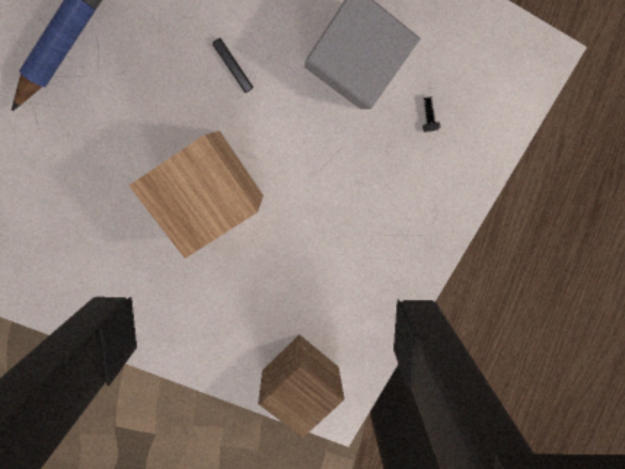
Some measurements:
- How much extra depth does point (369, 246) have over the cube seen at (198, 192)? Give it in meters.
= 0.082
- How much extra depth does point (496, 386) have over the marker seen at (57, 40)? Give it in meters.
= 1.234
- How much extra depth does the bolt seen at (430, 117) have over point (147, 184)? Give it in meters.
= 0.048
- I need the actual distance from point (576, 45) to the block seen at (300, 386), not the on-screen one. Give it in meters.
= 0.348
- what is distance of the block seen at (300, 386) to the camera
Give it in meters.
= 0.354
- From where this photo was taken, how far away is point (443, 38)? Give it in meters.
= 0.333
